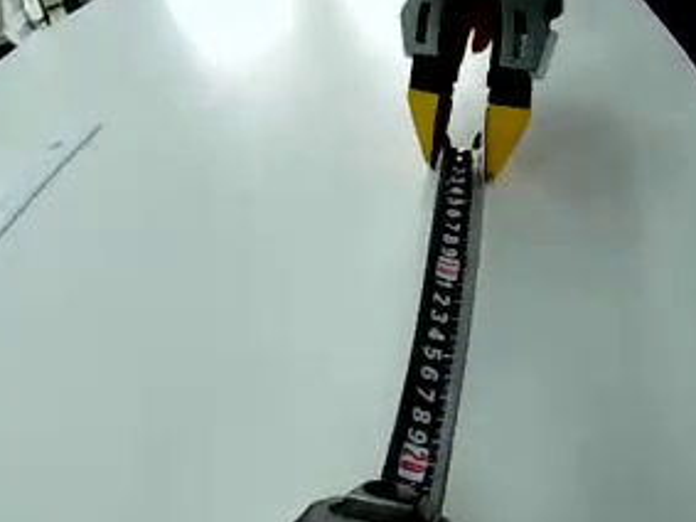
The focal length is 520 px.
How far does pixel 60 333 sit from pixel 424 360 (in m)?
0.199

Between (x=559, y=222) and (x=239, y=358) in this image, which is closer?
(x=239, y=358)

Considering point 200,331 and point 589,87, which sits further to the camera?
point 589,87

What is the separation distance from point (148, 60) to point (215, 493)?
54.0 cm

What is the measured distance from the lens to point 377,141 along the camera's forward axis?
1.146 ft

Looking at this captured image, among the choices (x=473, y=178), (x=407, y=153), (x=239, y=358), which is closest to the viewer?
(x=239, y=358)

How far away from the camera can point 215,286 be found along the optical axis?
10.56 inches

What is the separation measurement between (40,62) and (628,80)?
2.707ft

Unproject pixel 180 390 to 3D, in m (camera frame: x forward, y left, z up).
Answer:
(0.223, 0.076, -0.057)

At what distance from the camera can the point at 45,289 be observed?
290mm

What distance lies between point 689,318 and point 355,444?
0.174 meters

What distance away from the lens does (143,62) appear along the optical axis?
1.850ft

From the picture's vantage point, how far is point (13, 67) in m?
0.754

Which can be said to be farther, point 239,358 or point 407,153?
point 407,153

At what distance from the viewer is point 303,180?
32.7cm

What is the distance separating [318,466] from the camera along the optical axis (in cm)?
19.0

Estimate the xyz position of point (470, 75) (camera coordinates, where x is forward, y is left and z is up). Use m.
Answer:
(0.419, -0.103, 0.161)

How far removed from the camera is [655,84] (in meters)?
0.397

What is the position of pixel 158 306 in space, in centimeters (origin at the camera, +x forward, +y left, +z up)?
(26.3, 10.0, -2.2)

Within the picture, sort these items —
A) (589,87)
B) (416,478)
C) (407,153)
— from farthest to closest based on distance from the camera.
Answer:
(589,87)
(407,153)
(416,478)

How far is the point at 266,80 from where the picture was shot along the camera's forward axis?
0.453 metres

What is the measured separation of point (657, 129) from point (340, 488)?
1.130ft

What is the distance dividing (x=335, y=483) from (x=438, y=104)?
218mm
